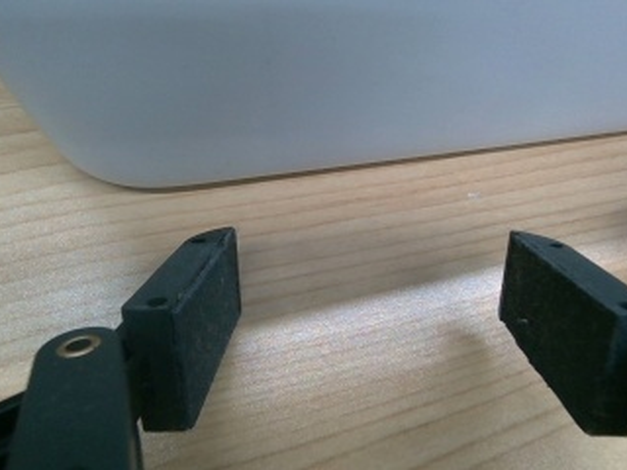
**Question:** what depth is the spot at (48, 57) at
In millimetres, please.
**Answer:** 81

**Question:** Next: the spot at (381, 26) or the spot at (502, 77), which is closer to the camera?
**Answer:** spot at (381, 26)

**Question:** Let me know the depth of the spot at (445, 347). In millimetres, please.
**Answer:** 106

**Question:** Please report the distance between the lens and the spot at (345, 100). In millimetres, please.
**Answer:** 103

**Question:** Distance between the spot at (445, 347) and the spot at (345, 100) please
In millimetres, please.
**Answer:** 66

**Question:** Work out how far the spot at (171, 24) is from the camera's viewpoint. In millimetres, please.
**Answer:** 76

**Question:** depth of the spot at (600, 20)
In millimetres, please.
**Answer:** 97

